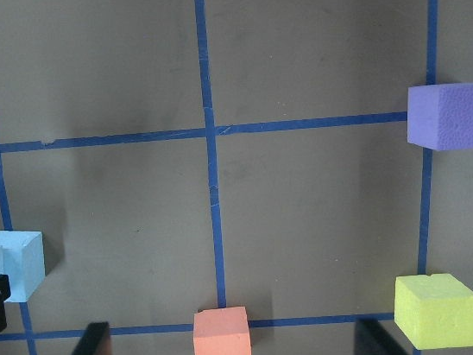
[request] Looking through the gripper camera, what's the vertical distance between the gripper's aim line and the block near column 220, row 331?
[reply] 132 mm down
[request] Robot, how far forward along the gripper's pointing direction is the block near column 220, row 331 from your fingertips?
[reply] 265 mm
